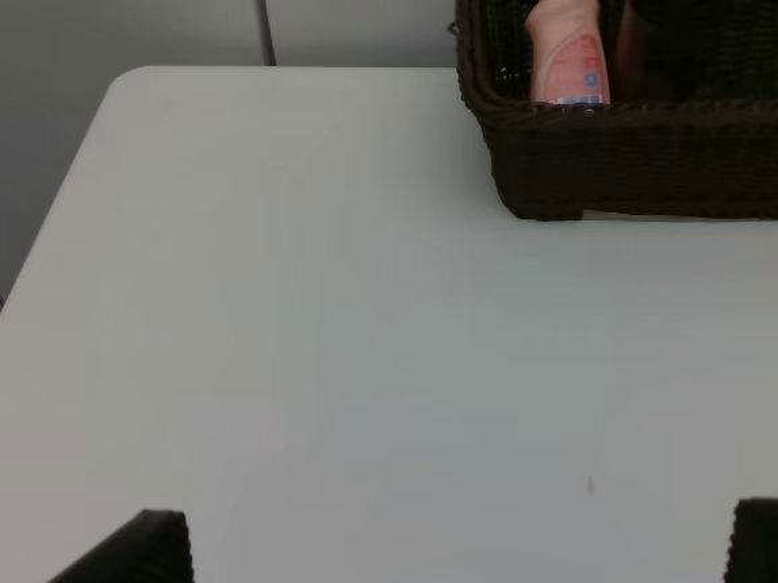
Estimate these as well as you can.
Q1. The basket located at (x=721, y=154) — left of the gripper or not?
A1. No

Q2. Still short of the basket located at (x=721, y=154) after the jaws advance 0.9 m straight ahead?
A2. No

